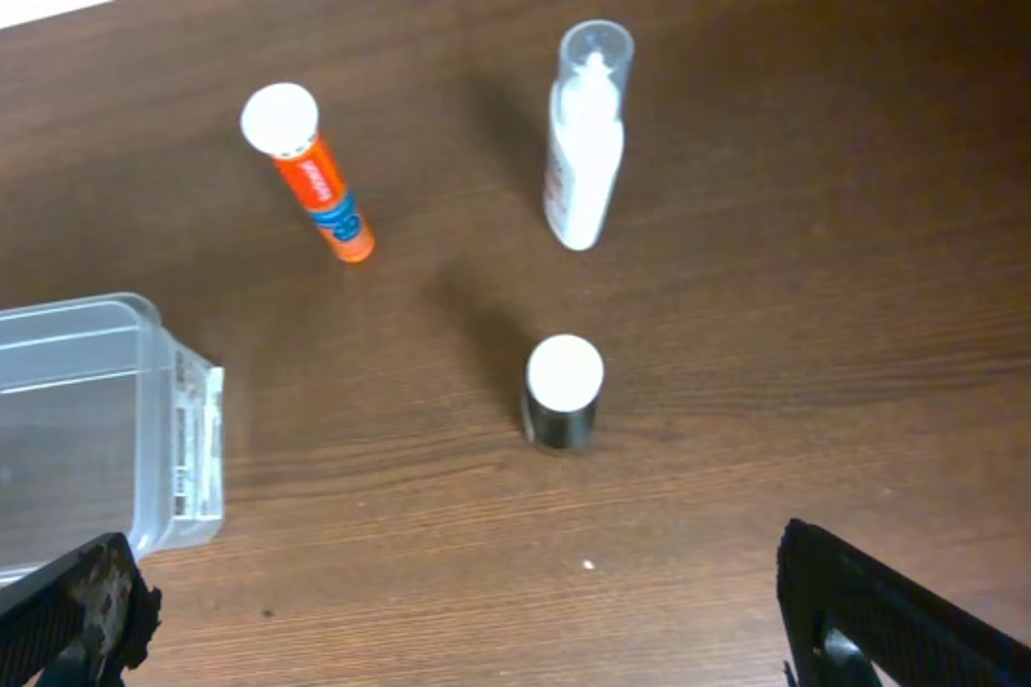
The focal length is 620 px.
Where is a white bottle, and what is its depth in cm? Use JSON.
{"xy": [598, 44], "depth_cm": 26.9}
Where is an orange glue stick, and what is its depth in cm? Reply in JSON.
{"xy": [279, 117], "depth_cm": 28.0}
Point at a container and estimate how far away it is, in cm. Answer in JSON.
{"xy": [25, 420], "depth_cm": 40.6}
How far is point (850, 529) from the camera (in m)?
0.325
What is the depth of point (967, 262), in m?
0.355
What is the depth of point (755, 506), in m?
0.334
